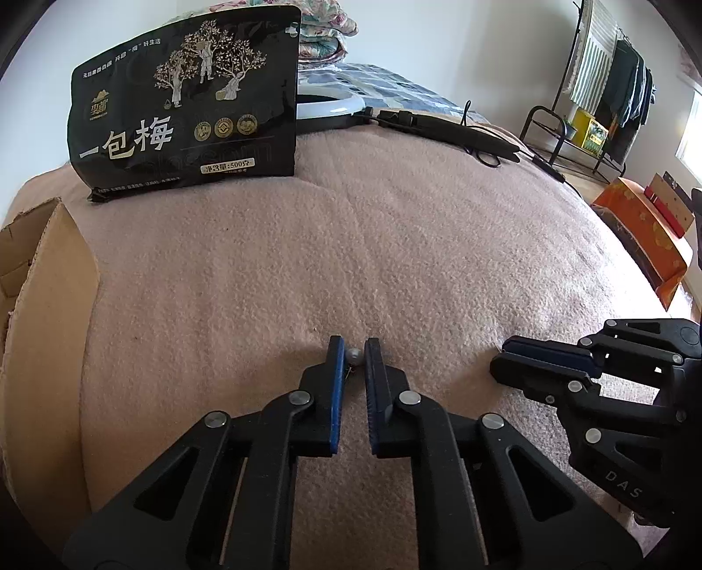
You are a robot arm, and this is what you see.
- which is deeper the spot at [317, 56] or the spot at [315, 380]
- the spot at [317, 56]
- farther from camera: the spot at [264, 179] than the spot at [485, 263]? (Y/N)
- Y
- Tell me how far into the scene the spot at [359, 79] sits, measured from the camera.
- approx. 67.7 centimeters
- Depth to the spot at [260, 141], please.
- approx. 18.6 centimeters
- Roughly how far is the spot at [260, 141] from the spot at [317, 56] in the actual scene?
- approx. 85.3 centimeters
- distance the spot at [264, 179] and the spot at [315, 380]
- approx. 17.9 centimeters
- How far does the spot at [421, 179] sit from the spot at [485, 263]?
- approx. 10.9 centimeters
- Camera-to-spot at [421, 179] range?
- approx. 23.8 centimeters
